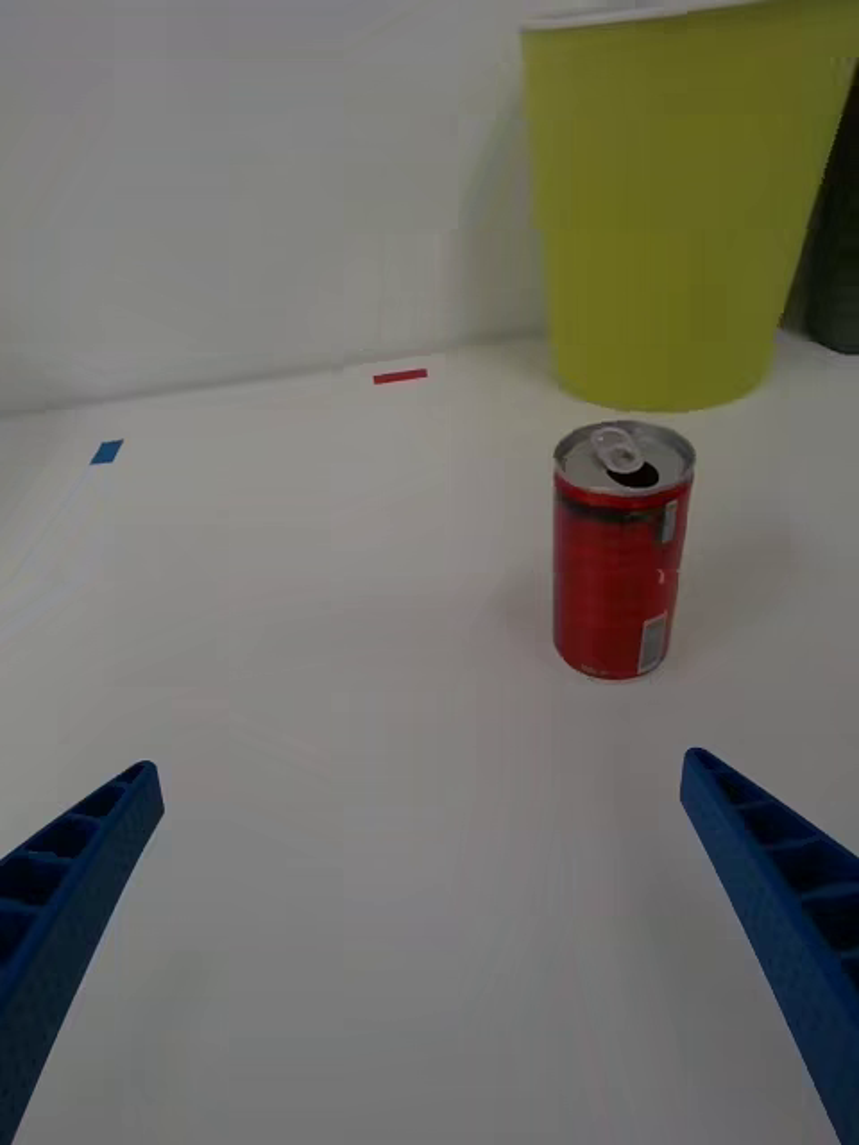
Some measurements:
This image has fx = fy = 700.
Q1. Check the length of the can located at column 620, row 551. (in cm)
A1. 11.1 cm

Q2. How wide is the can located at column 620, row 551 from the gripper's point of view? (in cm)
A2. 5.0 cm

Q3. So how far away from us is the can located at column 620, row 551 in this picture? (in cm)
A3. 26.4 cm

